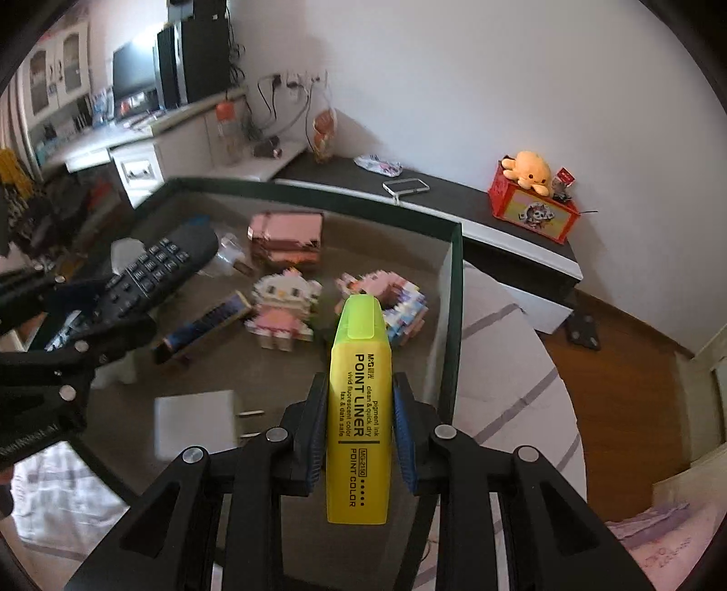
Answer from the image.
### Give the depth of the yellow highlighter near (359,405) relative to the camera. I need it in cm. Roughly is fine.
10

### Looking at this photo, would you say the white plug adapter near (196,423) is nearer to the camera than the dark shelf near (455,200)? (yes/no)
Yes

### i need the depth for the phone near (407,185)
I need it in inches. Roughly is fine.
36

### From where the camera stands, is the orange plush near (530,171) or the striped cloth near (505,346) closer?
striped cloth

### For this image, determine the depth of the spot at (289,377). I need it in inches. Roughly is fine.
6

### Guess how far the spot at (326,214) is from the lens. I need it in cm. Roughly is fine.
21

